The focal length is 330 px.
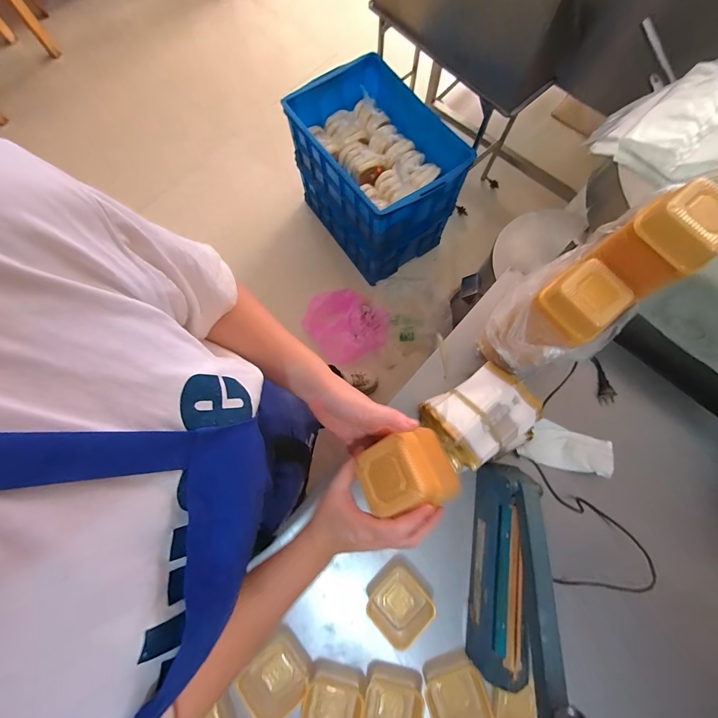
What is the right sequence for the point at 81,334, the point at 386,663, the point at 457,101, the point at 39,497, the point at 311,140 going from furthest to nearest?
the point at 457,101
the point at 311,140
the point at 386,663
the point at 81,334
the point at 39,497

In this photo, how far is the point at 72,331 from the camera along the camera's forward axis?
165 mm

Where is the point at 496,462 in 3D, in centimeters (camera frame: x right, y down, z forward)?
(24.8, 18.7, 59.1)

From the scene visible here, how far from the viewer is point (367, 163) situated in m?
1.24

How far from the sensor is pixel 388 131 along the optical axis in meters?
1.29

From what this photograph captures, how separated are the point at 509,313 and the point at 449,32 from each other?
4.966 ft

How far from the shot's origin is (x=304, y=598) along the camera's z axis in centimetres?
53.7

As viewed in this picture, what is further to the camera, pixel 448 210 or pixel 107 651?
pixel 448 210

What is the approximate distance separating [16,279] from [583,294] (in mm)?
505

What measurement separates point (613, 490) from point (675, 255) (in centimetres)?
70.7

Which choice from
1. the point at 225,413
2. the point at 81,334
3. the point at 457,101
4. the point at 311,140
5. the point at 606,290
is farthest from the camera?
the point at 457,101

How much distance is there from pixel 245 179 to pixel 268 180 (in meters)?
0.18

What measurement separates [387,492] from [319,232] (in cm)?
161.4

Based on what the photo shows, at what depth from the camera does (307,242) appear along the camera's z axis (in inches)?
69.30

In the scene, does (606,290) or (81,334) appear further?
(606,290)

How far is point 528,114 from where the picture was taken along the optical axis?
6.146 feet

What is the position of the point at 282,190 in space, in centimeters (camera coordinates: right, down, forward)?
(-38.8, -85.2, 164.8)

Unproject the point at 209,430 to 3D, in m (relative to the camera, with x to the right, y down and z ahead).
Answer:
(-0.102, 0.048, 0.222)

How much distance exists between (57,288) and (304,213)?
5.440 feet

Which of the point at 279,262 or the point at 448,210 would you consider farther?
the point at 279,262

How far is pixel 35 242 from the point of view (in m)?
0.15

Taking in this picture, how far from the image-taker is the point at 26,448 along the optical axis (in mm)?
144

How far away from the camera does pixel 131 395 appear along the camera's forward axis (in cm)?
18.7
